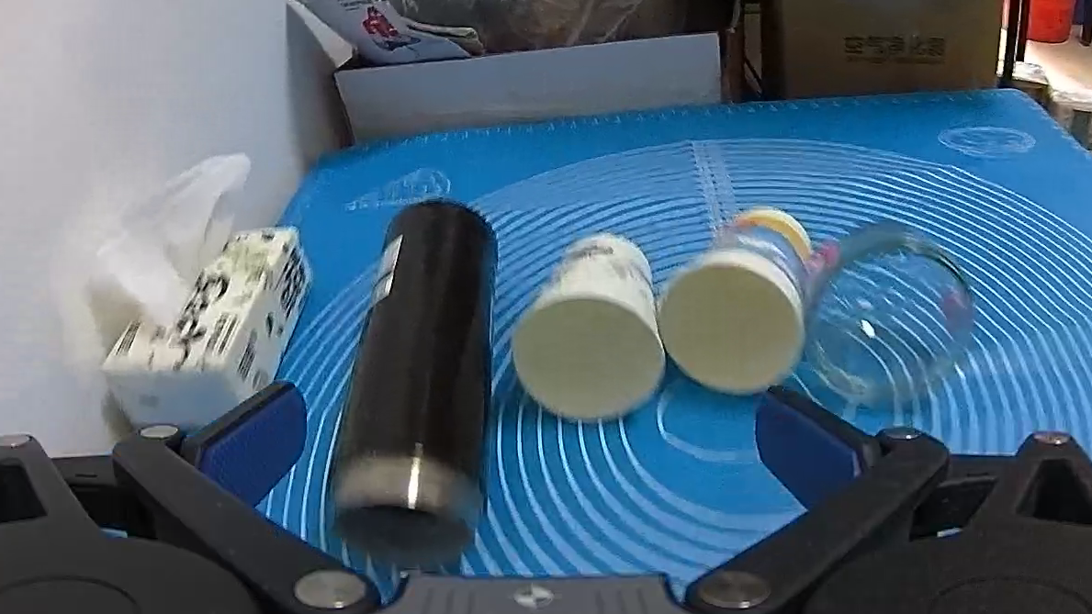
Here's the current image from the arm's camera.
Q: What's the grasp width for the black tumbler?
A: 6.2 centimeters wide.
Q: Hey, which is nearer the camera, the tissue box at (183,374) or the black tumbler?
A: The black tumbler, by the look of it.
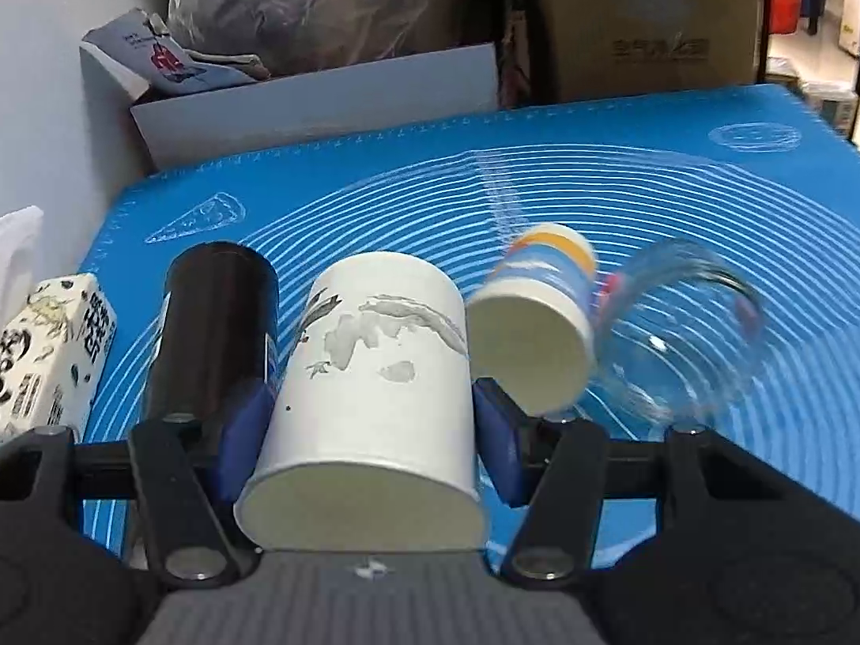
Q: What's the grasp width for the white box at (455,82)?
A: 6.3 centimeters wide.
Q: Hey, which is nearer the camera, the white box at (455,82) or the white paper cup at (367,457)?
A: The white paper cup, by the look of it.
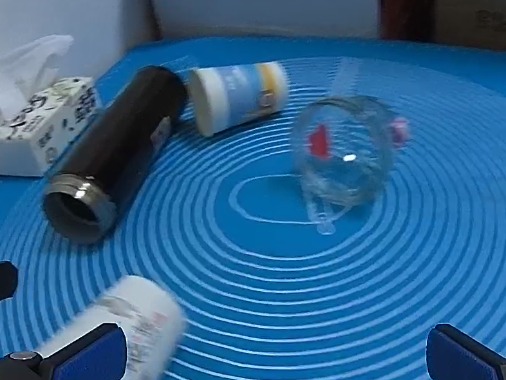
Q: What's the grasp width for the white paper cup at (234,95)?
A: 5.7 centimeters wide.
